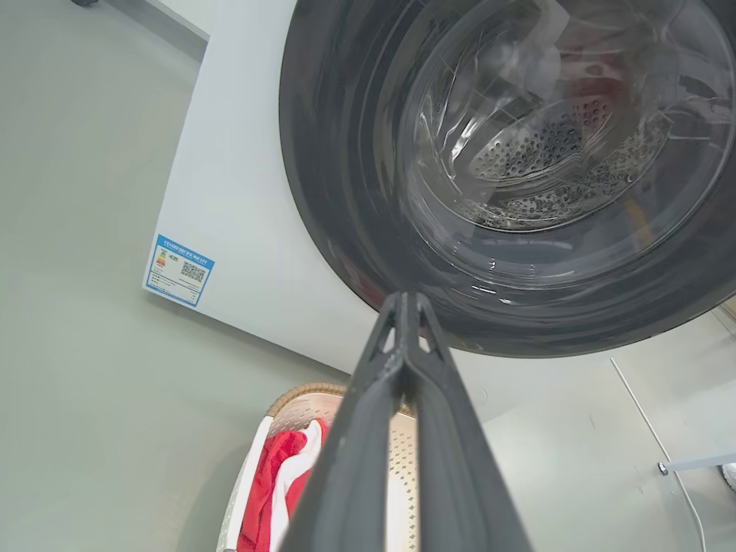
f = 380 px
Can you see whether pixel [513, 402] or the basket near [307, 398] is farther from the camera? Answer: pixel [513, 402]
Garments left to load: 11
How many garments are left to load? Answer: 11 garments
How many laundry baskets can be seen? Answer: There is one laundry basket.
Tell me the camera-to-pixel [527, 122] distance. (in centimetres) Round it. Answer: 36
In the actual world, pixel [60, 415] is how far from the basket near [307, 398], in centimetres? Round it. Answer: 27
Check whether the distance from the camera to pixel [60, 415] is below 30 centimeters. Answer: no
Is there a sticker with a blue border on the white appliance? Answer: Yes, there is a blue-bordered sticker near its corner.
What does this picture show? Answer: A grey gripper points toward a white front-loading washing machine with a round dark-rimmed door, with a basket of red and white cloth on the floor nearby.
